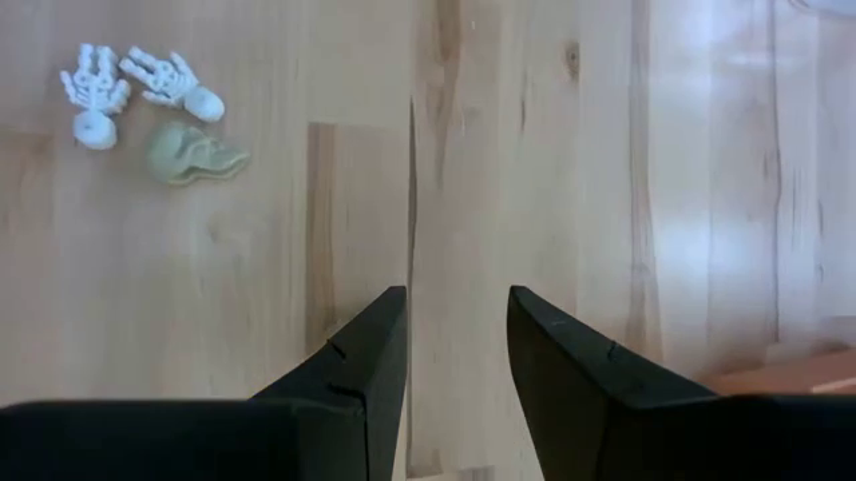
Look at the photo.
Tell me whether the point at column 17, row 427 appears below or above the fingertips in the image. Below
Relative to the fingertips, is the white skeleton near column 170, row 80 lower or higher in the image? Higher
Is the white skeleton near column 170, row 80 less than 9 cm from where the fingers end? Nope
